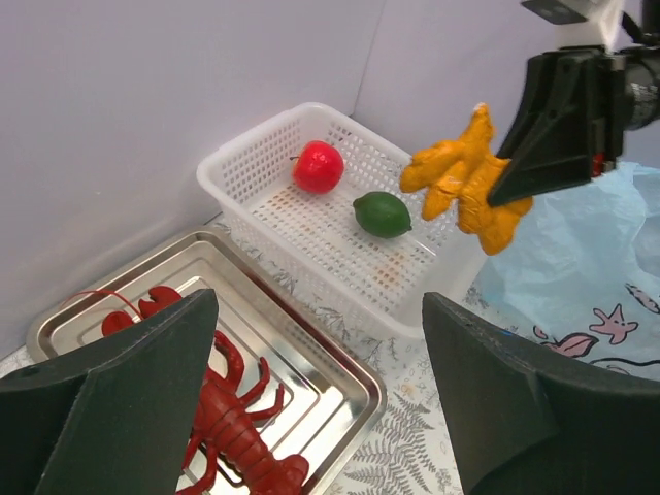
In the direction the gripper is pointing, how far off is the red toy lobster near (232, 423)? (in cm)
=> 3.9 centimetres
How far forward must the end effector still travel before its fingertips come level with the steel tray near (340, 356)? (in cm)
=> 13.7 centimetres
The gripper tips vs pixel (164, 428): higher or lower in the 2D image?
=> Higher
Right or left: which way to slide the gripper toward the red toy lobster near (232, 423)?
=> Left
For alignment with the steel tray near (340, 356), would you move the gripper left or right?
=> Right
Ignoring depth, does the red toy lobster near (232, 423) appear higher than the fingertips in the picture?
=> No
